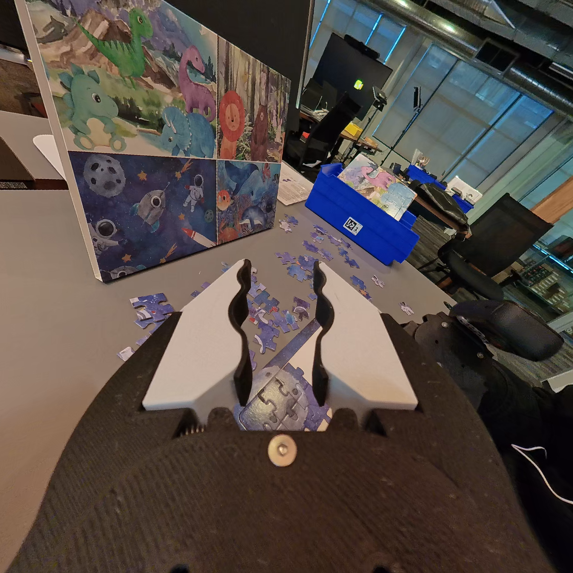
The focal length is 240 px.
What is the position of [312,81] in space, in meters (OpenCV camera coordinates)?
(0.442, -3.438, 4.022)

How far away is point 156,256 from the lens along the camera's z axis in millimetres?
262

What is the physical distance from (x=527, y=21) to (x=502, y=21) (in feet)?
0.95

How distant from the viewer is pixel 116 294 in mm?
227

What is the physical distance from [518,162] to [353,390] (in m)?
6.94

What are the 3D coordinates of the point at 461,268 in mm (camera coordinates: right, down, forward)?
(1407, -142, 1929)

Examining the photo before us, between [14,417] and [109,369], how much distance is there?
0.05 m

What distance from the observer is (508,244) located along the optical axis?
1.99 metres

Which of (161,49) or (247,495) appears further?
(161,49)

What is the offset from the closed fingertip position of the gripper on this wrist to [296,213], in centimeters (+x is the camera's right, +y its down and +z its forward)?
(2.4, -15.8, 41.4)

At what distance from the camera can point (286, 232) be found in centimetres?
47.5

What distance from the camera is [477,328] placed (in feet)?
0.69

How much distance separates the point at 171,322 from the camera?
3.47 inches

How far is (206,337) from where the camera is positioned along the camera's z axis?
0.08 metres

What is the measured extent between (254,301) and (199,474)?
0.851ft

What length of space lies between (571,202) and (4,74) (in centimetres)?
438.6

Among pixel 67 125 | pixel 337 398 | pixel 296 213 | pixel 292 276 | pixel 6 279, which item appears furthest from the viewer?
pixel 296 213

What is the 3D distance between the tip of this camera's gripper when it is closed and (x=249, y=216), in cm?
25.7

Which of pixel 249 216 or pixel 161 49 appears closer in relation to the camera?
pixel 161 49

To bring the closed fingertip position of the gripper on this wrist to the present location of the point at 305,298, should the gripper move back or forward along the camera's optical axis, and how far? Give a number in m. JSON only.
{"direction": "forward", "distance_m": 0.208}

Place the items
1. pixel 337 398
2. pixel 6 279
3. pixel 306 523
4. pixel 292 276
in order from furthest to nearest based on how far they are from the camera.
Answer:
pixel 292 276 → pixel 6 279 → pixel 337 398 → pixel 306 523

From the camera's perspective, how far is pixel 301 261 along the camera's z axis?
16.84 inches

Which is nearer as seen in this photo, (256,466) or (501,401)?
(256,466)

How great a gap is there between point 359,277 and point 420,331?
25.4cm

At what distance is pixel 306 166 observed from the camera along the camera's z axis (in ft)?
7.59

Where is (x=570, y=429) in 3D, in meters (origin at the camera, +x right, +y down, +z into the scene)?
(0.380, 0.191, 0.322)

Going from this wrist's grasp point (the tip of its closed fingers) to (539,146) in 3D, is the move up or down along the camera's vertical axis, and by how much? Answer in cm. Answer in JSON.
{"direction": "up", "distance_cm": 259.0}
